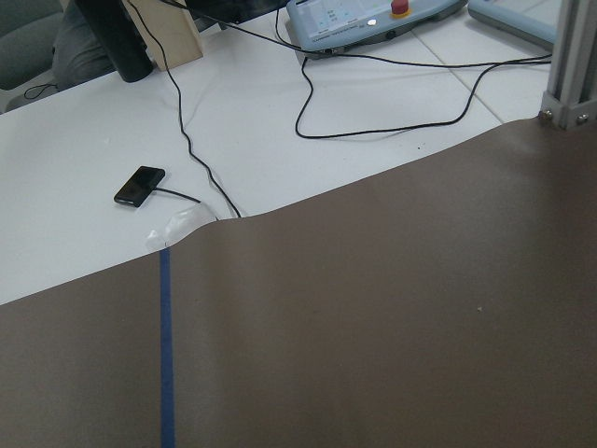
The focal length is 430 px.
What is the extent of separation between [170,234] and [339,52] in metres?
0.438

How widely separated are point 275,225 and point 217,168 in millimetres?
279

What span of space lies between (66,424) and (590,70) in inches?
19.06

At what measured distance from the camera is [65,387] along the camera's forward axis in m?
0.341

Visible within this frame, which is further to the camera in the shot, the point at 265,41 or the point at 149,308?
the point at 265,41

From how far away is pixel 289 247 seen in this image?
372 millimetres

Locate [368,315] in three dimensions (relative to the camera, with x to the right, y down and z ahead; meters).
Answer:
(0.051, 0.065, 0.314)

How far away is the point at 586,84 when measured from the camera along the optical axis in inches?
13.60

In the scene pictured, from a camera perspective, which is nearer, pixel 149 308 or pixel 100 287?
pixel 149 308

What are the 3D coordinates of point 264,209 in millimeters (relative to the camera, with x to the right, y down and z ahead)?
(-44, -21, 561)

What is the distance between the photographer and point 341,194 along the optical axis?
39.6 centimetres

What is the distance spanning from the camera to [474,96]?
599 millimetres

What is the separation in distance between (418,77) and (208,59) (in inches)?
17.00

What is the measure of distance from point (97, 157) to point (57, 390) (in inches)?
19.39

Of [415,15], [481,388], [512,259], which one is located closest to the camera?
[481,388]

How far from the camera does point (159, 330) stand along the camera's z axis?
13.87 inches

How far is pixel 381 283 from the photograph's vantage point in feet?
1.076

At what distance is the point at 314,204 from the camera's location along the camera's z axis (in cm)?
39.6

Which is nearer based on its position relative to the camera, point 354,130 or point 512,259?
point 512,259

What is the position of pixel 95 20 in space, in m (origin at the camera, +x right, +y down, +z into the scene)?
(-0.371, -0.376, 0.788)

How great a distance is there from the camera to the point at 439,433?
0.836 feet

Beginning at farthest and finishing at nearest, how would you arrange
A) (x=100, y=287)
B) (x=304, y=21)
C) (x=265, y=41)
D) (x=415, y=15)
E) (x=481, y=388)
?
1. (x=265, y=41)
2. (x=304, y=21)
3. (x=415, y=15)
4. (x=100, y=287)
5. (x=481, y=388)

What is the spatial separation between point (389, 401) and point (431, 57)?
575 mm
